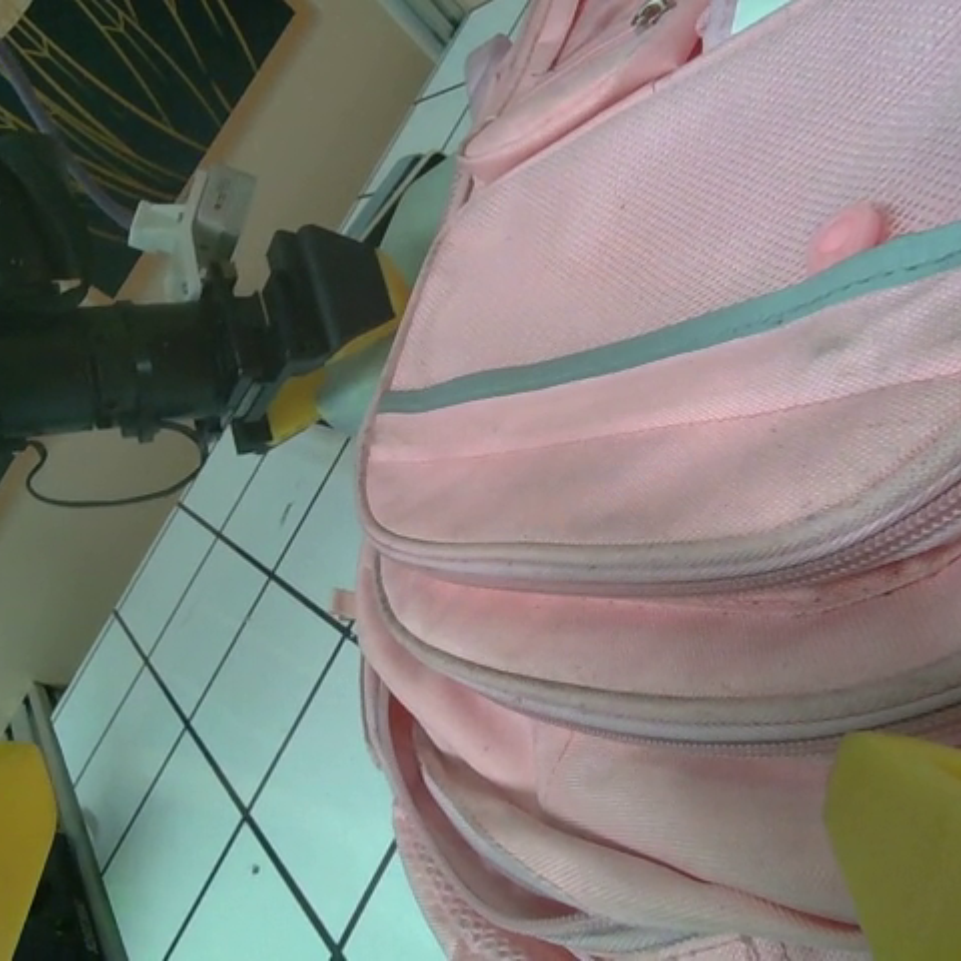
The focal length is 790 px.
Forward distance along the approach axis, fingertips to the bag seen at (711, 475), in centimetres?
6.5

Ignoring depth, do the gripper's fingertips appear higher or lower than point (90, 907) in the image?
higher

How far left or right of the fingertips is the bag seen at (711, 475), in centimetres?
5.2 to the right

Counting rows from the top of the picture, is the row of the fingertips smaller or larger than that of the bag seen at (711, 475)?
larger

